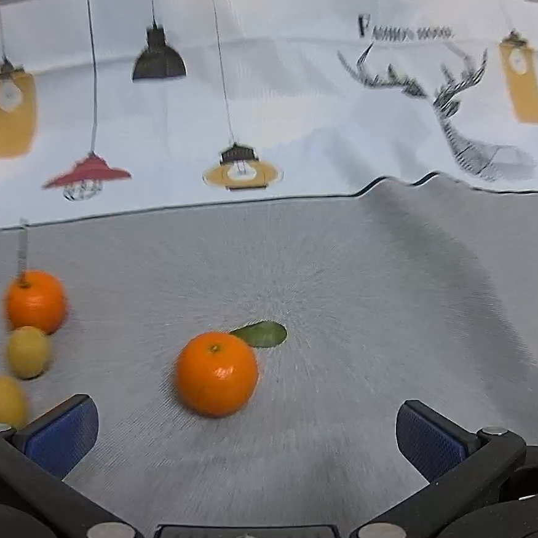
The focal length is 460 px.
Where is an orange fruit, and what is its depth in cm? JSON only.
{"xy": [216, 376], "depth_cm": 20.2}
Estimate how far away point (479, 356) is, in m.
0.23
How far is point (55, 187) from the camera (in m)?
0.37
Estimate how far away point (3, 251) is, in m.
0.31
